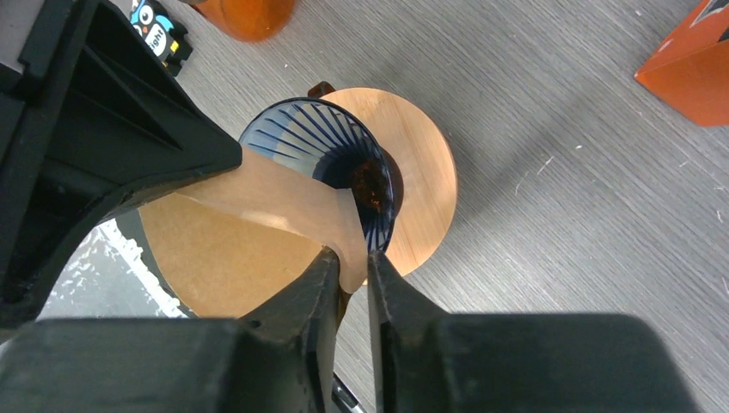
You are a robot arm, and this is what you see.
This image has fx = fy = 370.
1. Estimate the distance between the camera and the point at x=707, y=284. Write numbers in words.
Twenty-five centimetres
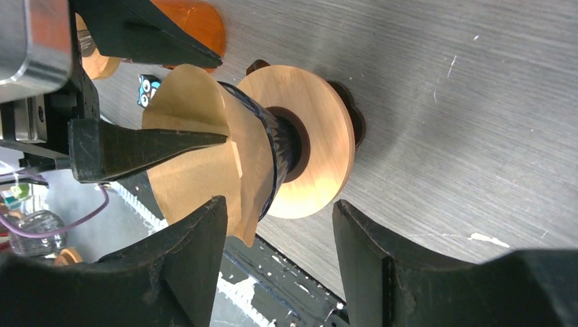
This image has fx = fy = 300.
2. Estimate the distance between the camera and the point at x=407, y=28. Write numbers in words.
Twenty-five centimetres
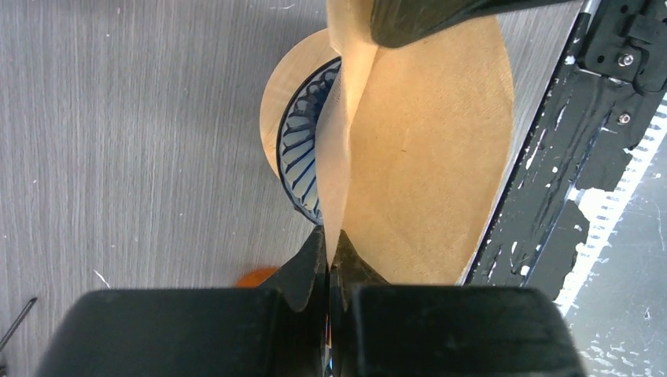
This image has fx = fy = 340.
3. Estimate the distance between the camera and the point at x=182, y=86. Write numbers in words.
Twenty-nine centimetres
